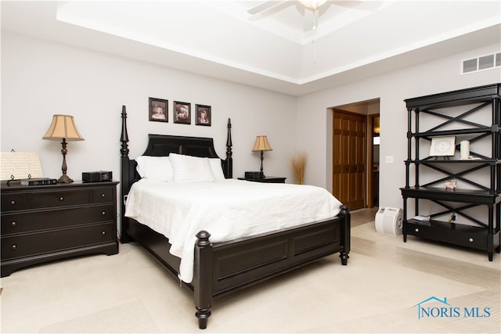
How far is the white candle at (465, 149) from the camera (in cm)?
346.3
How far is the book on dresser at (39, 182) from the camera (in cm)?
282.2
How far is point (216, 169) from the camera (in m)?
4.30
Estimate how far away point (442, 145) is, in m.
3.69
